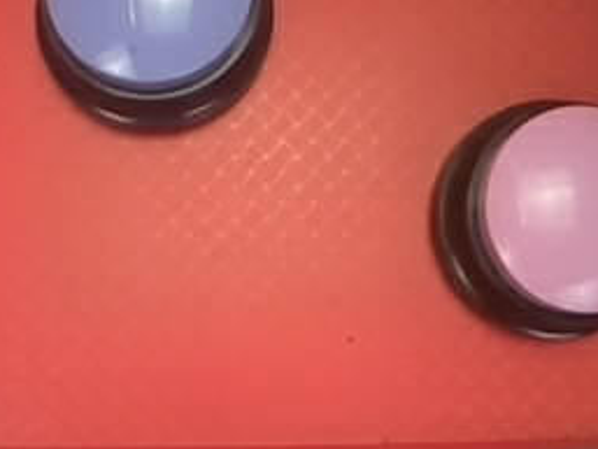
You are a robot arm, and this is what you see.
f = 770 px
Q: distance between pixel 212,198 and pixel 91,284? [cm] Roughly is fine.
6 cm.
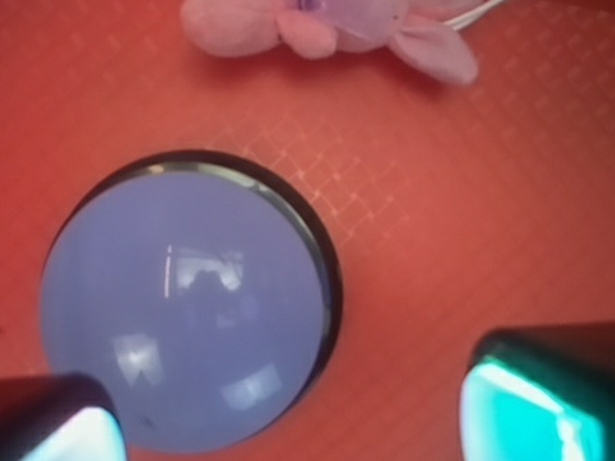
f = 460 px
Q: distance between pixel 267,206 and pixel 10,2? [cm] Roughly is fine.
11 cm.
